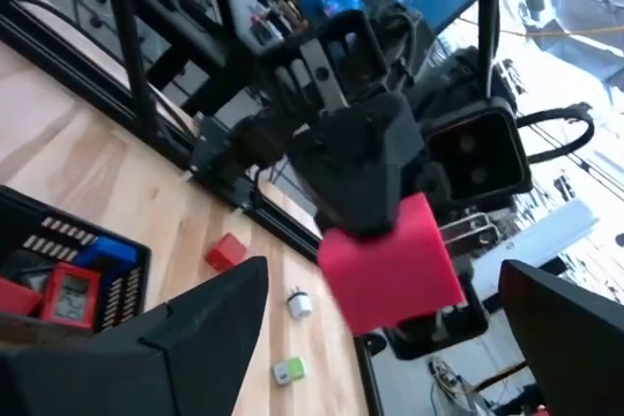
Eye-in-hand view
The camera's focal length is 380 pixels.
the depth at the small red block located at column 7, row 296, in centimeters?
28.3 centimetres

Is the small red block located at column 7, row 296 right of the gripper or left of it?
left

Up-down offset from the TCP line to the small red block located at column 7, row 296, per the wrist camera, in centimeters?
10.5 centimetres down

